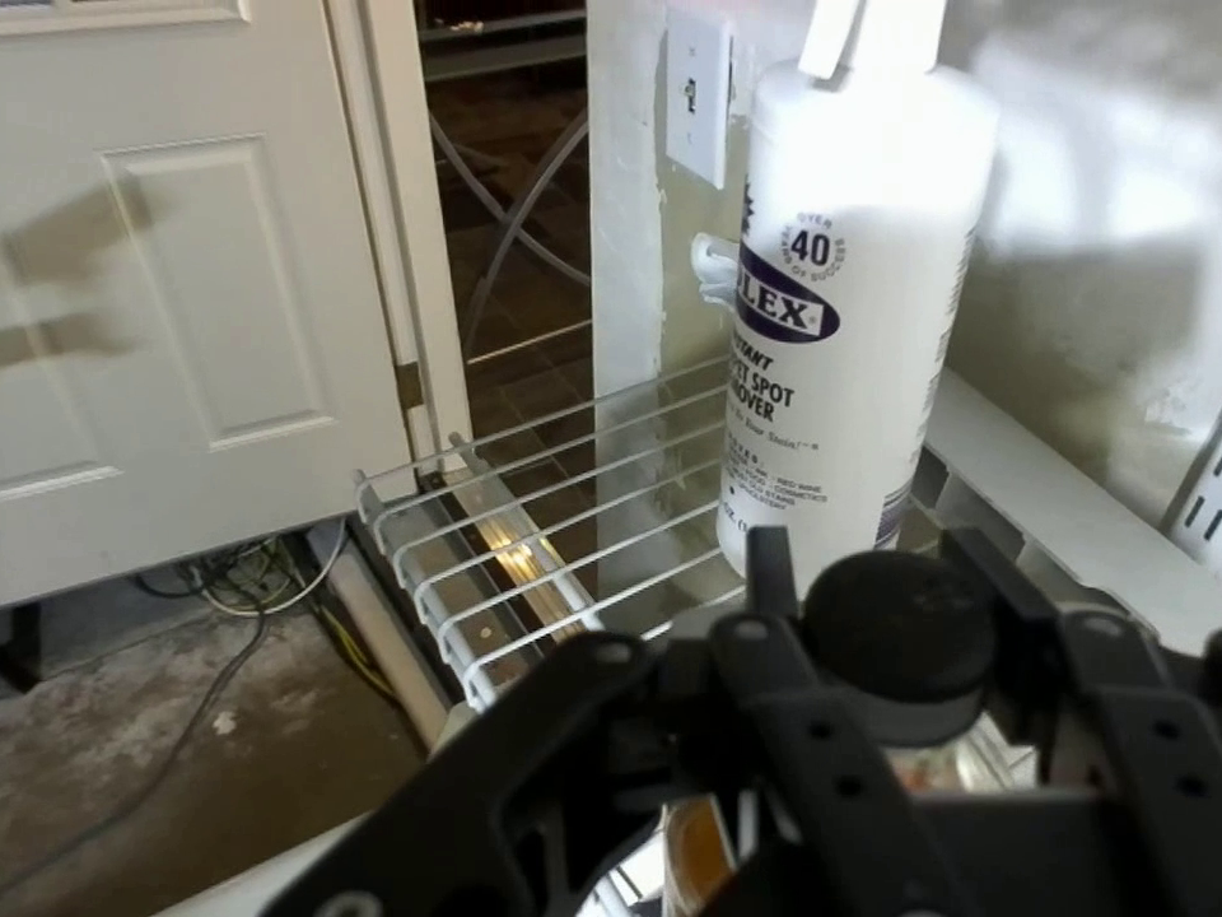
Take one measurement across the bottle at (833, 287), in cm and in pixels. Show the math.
Physical span: about 7.4 cm
Edges: (738, 278), (957, 299)
Apparent span = sqrt((957 - 738)^2 + (299 - 278)^2) = 220 px
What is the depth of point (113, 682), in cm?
166.6
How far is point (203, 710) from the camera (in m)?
1.64
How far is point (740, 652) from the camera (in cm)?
11.9
